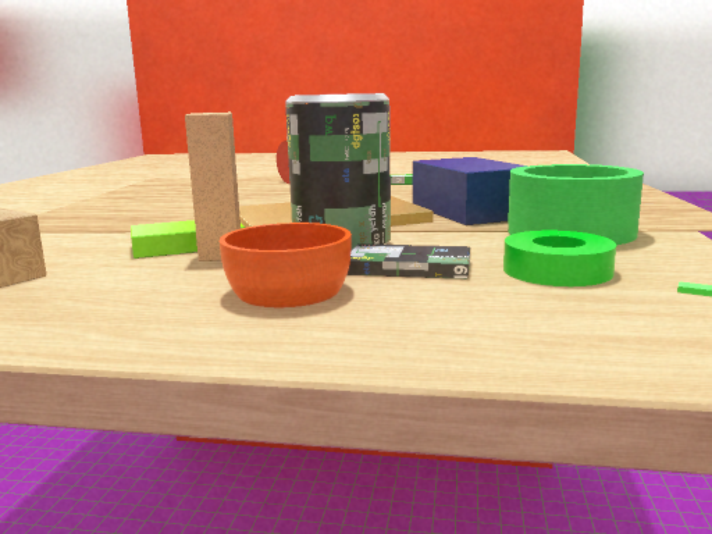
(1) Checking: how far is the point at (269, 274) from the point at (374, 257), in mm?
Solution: roughly 89 mm
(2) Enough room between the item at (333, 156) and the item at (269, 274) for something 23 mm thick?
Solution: yes
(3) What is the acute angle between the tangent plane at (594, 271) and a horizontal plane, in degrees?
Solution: roughly 90 deg
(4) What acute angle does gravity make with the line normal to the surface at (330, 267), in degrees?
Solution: roughly 83 deg
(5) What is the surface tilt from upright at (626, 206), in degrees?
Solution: roughly 0 deg
